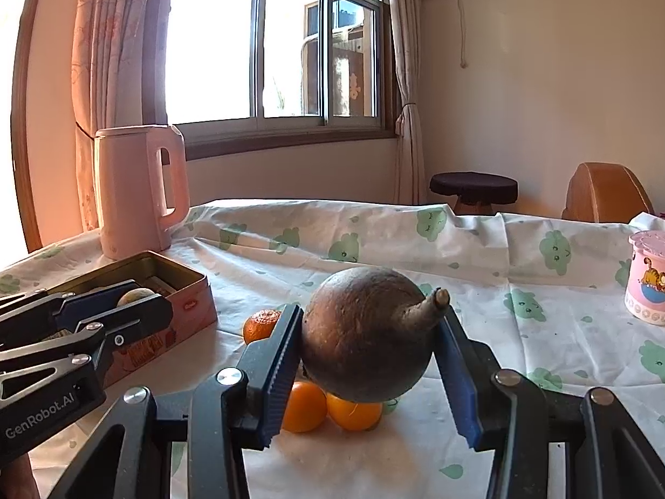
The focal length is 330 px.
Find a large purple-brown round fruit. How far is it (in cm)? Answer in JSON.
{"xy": [369, 323], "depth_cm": 9.5}
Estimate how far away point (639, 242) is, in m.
0.279
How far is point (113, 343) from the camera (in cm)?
10.6
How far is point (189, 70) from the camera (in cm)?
119.5
